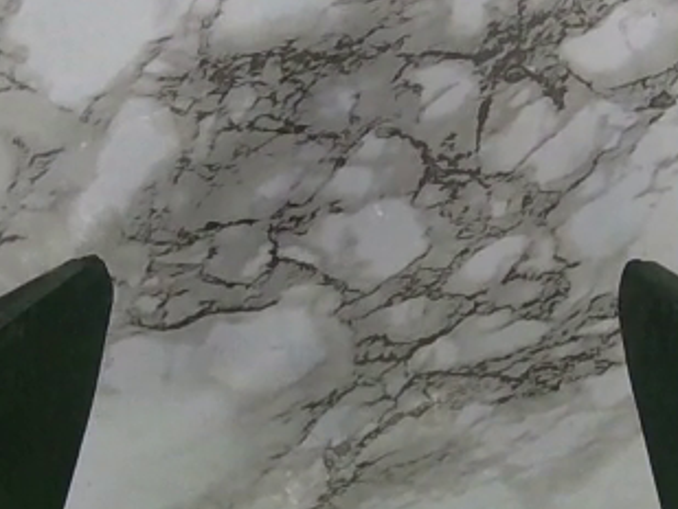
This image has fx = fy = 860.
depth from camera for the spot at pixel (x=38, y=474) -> Roughly 0.126 m.
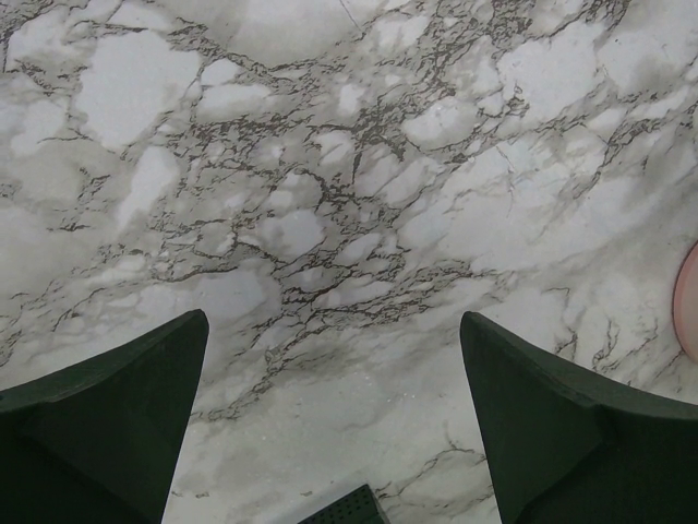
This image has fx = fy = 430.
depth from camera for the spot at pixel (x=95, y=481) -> Roughly 0.085 m.
